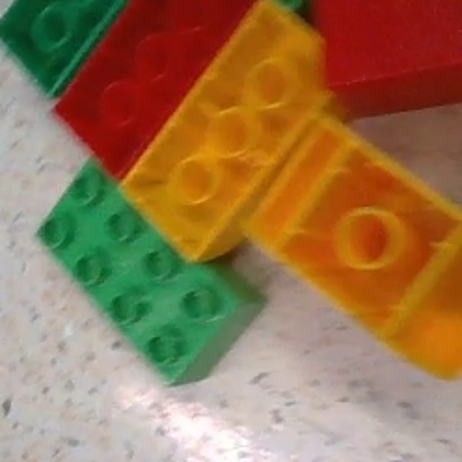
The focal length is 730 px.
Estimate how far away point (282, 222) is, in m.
0.169
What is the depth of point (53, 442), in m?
0.232
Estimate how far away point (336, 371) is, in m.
0.198
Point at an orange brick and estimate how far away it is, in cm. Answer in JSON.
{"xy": [388, 252], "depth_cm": 15.5}
